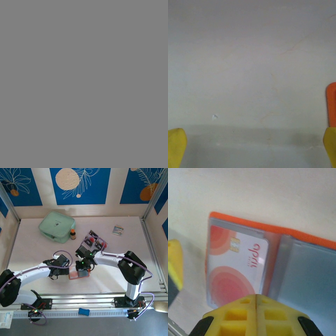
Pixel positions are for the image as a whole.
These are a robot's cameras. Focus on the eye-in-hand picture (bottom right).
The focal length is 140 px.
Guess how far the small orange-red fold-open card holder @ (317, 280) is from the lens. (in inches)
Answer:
3.7 in.
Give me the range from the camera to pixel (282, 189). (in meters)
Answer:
About 0.092 m.
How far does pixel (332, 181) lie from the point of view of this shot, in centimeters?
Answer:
The camera is 7.8 cm from pixel (332, 181).
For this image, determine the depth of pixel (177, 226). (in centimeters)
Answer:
Looks like 15.3 cm.
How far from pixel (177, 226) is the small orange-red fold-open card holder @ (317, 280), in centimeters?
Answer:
Somewhere around 14.9 cm.
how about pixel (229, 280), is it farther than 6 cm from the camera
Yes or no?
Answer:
Yes.
